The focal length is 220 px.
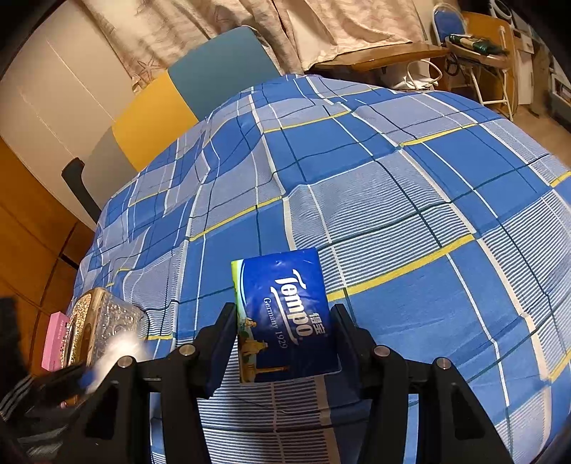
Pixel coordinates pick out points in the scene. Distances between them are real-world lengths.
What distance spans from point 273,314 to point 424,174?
0.747 ft

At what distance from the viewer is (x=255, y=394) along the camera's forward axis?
158mm

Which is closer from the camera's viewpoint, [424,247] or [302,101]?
[424,247]

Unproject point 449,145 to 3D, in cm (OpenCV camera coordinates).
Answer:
(22.3, -14.1, 20.8)

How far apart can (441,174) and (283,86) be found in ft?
1.67

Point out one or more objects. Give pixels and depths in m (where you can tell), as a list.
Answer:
- gold glittery tissue box [104,321]: 0.193 m
- desk [380,56]
- sheet [393,178]: 0.221 m
- pink box [55,339]
- blue Tempo tissue pack [286,286]: 0.113 m

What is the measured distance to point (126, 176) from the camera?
812mm

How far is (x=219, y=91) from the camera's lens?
670mm

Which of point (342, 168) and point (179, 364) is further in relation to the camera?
point (342, 168)

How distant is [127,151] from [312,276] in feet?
3.51

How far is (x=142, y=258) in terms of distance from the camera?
1.259 ft

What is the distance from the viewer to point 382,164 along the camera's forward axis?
0.24 meters

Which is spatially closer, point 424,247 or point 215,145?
point 424,247

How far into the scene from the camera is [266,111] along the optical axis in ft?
1.32

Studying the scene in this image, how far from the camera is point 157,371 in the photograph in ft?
0.20

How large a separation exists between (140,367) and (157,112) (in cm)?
98.9

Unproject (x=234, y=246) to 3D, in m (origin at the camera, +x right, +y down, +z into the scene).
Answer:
(-0.063, -0.004, 0.276)

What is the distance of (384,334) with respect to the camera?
146mm
